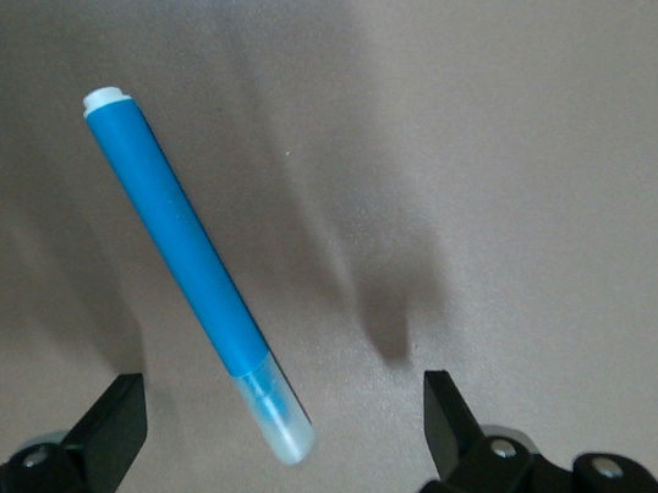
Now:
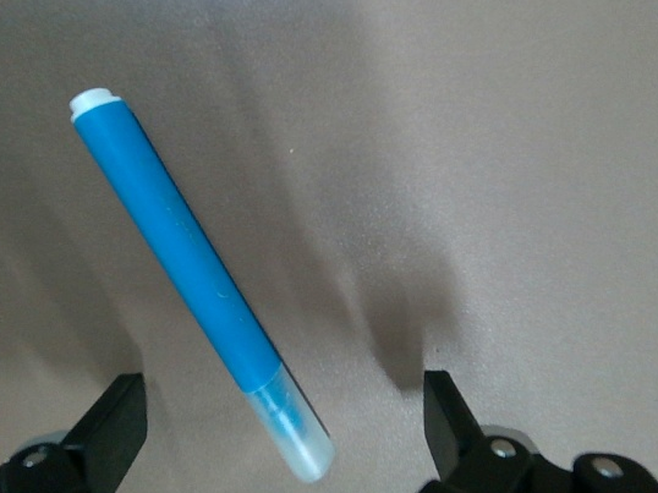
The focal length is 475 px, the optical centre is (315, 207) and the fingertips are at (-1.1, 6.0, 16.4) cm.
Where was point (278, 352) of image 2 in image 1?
[267, 342]
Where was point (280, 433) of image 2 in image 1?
[265, 417]
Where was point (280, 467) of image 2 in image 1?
[263, 450]
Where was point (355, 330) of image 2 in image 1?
[339, 324]
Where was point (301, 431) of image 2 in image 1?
[284, 416]
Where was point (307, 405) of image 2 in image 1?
[291, 392]
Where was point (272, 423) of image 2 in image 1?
[257, 408]
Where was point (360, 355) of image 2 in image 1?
[343, 347]
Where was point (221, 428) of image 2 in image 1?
[210, 411]
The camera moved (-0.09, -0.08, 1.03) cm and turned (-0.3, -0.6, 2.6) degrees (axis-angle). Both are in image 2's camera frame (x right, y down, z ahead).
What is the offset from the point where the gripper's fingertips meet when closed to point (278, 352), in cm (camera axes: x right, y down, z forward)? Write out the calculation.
In image 1: (267, 342)
Lens distortion: small
Without the rotation = (267, 342) rotated by (0.3, 0.6, -2.6) degrees = (278, 341)
Shift in y = 341 - 352 = -11 px
Pixels from centre = 341 - 207 = 134 px
Depth = (focal length × move down - pixels from centre × move ahead) / shift = (475 × (-0.08) - 134 × 1.03) / (-11) = (-38 - 138.02) / (-11) = -176.02 / (-11) = 16.0 cm
Right of the camera = (x - centre x) × depth / focal length = (278 - 315) × 16.0 / 475 = -1.2 cm
Down from the camera = (y - centre y) × depth / focal length = (352 - 207) × 16.0 / 475 = 4.9 cm
Offset = (right, down, depth) - fingertips = (-1.2, 4.9, 16.0) - (-1.1, 6.0, 16.4) = (-0.1, -1.1, -0.4) cm
Would the fingertips close on that exact spot? maybe
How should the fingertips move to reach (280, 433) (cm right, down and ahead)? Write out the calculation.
In image 1: (265, 417)
Lens distortion: small
Without the rotation = (265, 417) rotated by (0.3, 0.6, -2.6) degrees = (280, 416)
Shift in y = 416 - 433 = -17 px
Pixels from centre = 416 - 207 = 209 px
Depth = (focal length × move down - pixels from centre × move ahead) / shift = (475 × (-0.08) - 209 × 1.03) / (-17) = (-38 - 215.27) / (-17) = -253.27 / (-17) = 14.9 cm
Right of the camera = (x - centre x) × depth / focal length = (280 - 315) × 14.9 / 475 = -1.1 cm
Down from the camera = (y - centre y) × depth / focal length = (433 - 207) × 14.9 / 475 = 7.1 cm
Offset = (right, down, depth) - fingertips = (-1.1, 7.1, 14.9) - (-1.1, 6.0, 16.4) = (0.0, 1.1, -1.5) cm
Would the fingertips close on that exact spot? yes
